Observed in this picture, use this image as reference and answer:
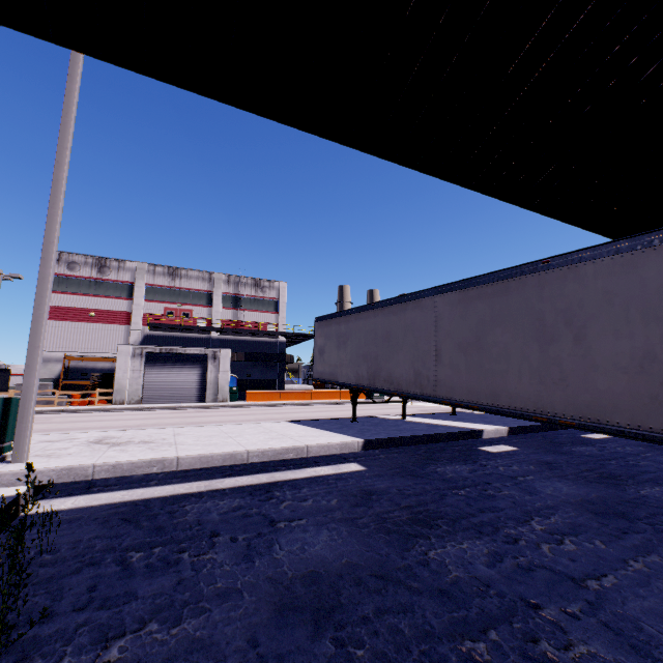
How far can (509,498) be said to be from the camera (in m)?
5.61

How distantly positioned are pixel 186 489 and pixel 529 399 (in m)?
6.22

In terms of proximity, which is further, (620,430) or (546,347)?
(546,347)

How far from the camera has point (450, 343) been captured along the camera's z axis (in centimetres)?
766

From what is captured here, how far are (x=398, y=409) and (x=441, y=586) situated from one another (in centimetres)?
1946

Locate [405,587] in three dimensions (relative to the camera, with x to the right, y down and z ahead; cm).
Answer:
(73, 253, 327)

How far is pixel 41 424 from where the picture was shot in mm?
14648

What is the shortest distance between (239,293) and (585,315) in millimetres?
38749

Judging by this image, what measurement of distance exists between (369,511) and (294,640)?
8.40ft

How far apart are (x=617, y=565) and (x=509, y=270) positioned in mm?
4702

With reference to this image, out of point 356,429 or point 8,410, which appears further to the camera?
point 356,429

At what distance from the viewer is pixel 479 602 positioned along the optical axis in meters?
3.08

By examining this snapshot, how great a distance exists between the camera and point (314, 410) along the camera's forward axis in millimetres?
21984

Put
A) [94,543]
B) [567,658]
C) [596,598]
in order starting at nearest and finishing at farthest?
[567,658] → [596,598] → [94,543]

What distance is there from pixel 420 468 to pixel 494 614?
14.2 ft

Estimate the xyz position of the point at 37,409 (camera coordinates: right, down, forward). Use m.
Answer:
(-18.62, 4.96, 21.02)

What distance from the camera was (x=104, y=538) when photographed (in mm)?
4074

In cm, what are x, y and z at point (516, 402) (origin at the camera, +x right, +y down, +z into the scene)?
(341, 131, 612)

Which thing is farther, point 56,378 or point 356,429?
point 56,378

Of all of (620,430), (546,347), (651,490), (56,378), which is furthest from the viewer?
(56,378)

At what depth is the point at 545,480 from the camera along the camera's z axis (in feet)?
21.7

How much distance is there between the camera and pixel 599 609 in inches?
119

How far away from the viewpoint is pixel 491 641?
2.64 meters
